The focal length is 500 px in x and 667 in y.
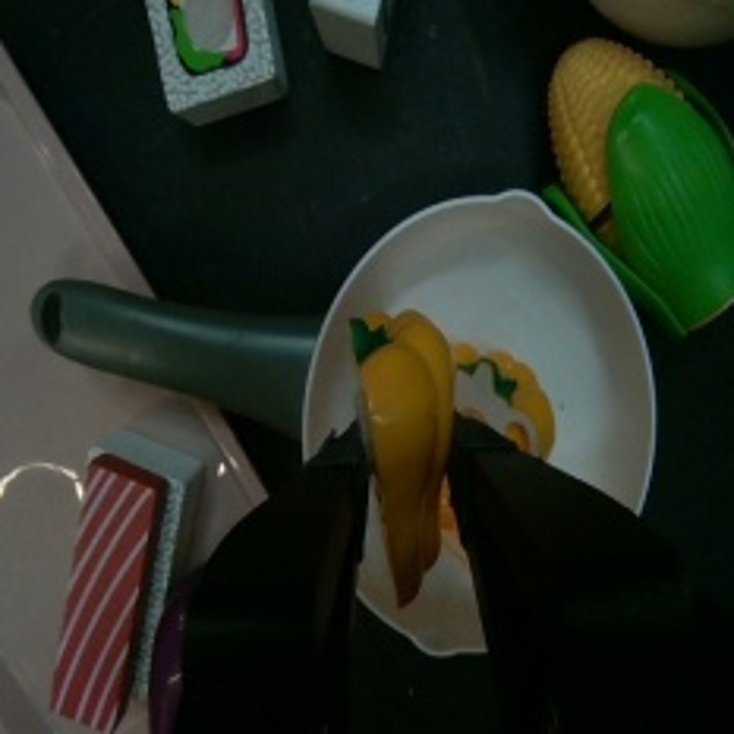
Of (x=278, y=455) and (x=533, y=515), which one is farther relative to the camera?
(x=278, y=455)

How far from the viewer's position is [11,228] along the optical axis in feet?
0.635

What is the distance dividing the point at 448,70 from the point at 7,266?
0.580 ft

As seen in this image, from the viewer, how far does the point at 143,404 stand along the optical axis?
0.196m

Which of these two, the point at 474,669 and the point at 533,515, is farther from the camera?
the point at 474,669

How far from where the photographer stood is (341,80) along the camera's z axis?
0.597ft

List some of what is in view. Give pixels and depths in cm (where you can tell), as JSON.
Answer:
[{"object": "grey handle", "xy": [168, 344], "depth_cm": 17.1}, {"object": "white pan", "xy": [593, 294]}]

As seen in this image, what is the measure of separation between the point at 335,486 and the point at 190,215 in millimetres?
124

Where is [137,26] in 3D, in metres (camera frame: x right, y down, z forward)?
(-0.086, -0.095, 0.187)

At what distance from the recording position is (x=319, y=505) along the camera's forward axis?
94 mm

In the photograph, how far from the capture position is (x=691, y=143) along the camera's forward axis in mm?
143

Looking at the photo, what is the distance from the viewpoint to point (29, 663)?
0.680 feet

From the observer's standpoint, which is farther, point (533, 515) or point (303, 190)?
point (303, 190)

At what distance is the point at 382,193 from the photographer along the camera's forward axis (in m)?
0.184

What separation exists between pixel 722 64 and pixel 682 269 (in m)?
0.071

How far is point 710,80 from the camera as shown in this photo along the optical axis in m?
0.173

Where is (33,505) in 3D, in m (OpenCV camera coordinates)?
(-0.135, 0.042, 0.202)

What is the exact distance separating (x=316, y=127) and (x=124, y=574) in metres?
0.139
